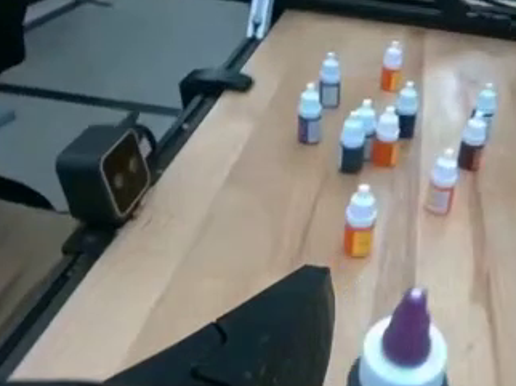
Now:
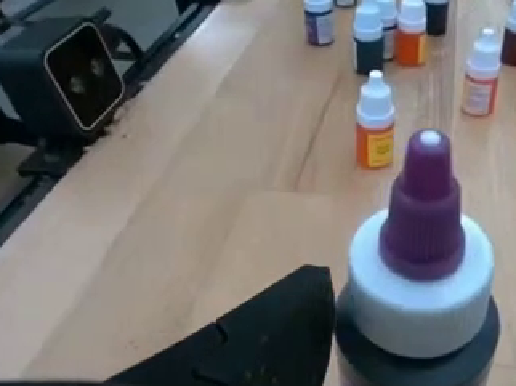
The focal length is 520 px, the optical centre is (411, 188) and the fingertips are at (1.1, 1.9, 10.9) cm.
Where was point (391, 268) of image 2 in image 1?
[387, 358]
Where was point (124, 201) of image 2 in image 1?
[154, 280]
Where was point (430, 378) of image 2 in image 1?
out of view
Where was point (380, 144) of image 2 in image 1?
[362, 239]
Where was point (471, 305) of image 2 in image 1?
[432, 382]
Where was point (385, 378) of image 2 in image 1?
out of view
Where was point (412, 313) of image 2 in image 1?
[397, 385]
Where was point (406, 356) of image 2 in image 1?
out of view
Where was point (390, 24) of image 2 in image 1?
[370, 133]
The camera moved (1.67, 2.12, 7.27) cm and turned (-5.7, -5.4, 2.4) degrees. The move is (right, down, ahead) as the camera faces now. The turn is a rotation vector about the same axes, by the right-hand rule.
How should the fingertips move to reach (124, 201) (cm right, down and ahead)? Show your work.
Same point in image 1: (154, 280)
Lens distortion: small
Without the rotation = (154, 280) rotated by (5.7, 5.4, -2.4) degrees = (218, 234)
Disparity in x = 218 - 124 = 94 px
Pixels from centre = 218 - 411 = -193 px
Depth = (focal length × move right - pixels from centre × move ahead) / disparity = (520 × 1.67 - (-193) × 7.27) / 94 = (868.4 - (-1403.11)) / 94 = 2271.51 / 94 = 24.2 cm
Right of the camera = (x - centre x) × depth / focal length = (124 - 411) × 24.2 / 520 = -13.4 cm
Down from the camera = (y - centre y) × depth / focal length = (201 - 188) × 24.2 / 520 = 0.6 cm
From the fingertips = (right, down, depth) - fingertips = (-13.4, 0.6, 24.2) - (1.1, 1.9, 10.9) = (-14.5, -1.3, 13.3) cm
Between the fingers? no
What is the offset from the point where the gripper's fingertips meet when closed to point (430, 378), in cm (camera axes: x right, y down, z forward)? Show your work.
Same point in image 1: out of view, so can't triangulate
Depth ≈ 9.7 cm
Right of the camera = (x - centre x) × depth / focal length = (430 - 411) × 9.7 / 520 = 0.4 cm
Down from the camera = (y - centre y) × depth / focal length = (378 - 188) × 9.7 / 520 = 3.5 cm
From the fingertips = (right, down, depth) - fingertips = (0.4, 3.5, 9.7) - (1.1, 1.9, 10.9) = (-0.7, 1.6, -1.2) cm
Between the fingers? maybe
